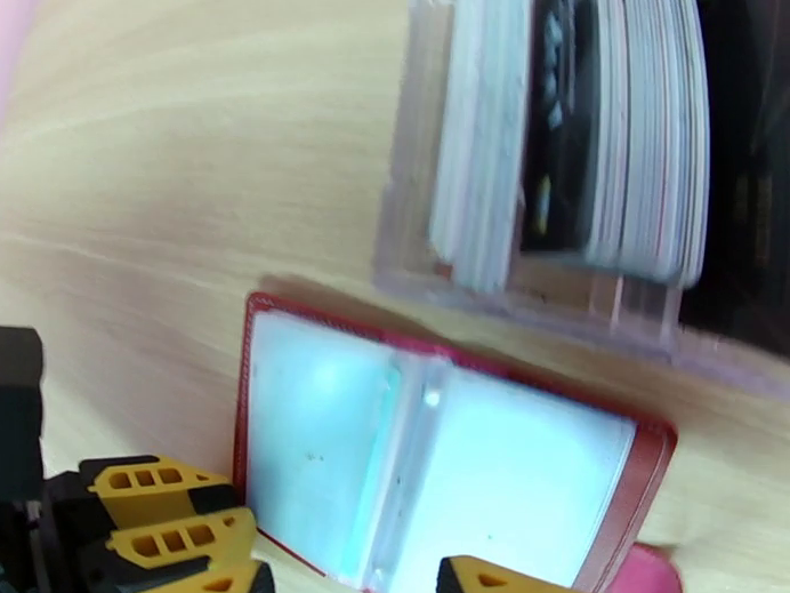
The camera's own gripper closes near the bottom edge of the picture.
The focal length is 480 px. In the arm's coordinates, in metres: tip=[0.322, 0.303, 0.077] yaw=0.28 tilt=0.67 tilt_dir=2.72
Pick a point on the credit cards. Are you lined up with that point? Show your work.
Credit cards: pixel (574, 130)
Spot straight below the gripper: (461, 484)
Error right in the picture ≈ 0.038 m
Error up in the picture ≈ 0.087 m
Picture right, in the arm's axes = (cos(yaw), sin(yaw)) = (cos(0.28), sin(0.28)) = (0.961, 0.276)
Picture up, in the arm's axes = (-sin(yaw), cos(yaw)) = (-0.276, 0.961)
Move = error right × picture right + error up × picture up = 0.038 × (0.961, 0.276) + 0.087 × (-0.276, 0.961) = (0.013, 0.094) m
New position = tip + move = (0.322, 0.303) + (0.013, 0.094) = (0.335, 0.397) m
Length of the move = √(0.013² + 0.094²) = 0.095 m
Lined up (within 0.02 m)? 0.095 ≥ 0.02, so no
